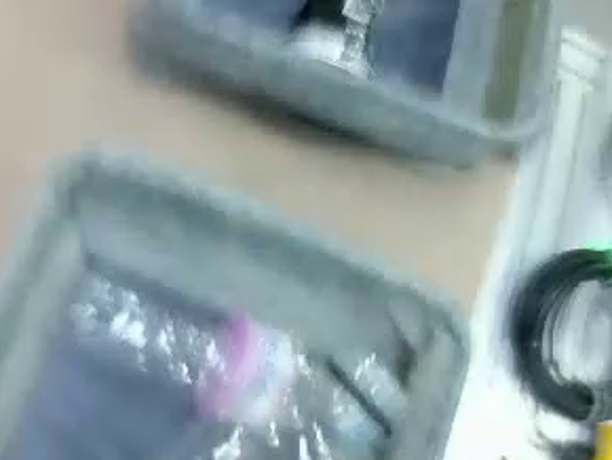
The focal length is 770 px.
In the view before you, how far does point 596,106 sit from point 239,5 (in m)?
0.41

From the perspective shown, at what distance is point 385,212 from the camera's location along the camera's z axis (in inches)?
18.08

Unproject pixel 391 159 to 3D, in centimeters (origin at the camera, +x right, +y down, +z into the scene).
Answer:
(5.3, -4.4, 46.7)

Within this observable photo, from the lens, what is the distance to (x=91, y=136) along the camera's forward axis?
41.5 cm

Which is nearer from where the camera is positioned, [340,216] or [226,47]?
[226,47]

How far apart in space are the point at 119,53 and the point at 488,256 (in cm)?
25.7

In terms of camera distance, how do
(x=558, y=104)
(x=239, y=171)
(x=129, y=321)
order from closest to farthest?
(x=129, y=321) → (x=239, y=171) → (x=558, y=104)

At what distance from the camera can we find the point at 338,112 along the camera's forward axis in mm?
398

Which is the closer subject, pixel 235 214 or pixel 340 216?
pixel 235 214

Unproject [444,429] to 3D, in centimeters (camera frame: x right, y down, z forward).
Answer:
(6.9, 9.6, 36.2)

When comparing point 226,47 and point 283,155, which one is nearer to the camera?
point 226,47

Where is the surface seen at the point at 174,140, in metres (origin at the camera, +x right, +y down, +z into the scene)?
(-0.074, -0.051, 0.428)

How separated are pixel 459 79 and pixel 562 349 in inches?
10.74

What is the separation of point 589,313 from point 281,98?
15.01 inches

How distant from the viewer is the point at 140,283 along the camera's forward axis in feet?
1.30

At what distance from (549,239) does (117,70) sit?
0.41 m

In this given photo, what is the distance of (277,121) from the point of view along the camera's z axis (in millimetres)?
450

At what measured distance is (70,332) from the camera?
38.1cm

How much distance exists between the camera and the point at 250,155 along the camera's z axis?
440 millimetres

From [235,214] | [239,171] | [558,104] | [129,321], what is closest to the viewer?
[235,214]

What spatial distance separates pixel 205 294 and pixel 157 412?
2.66 inches

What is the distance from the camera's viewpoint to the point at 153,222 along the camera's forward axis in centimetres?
37.0

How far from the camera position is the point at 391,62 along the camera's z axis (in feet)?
1.55
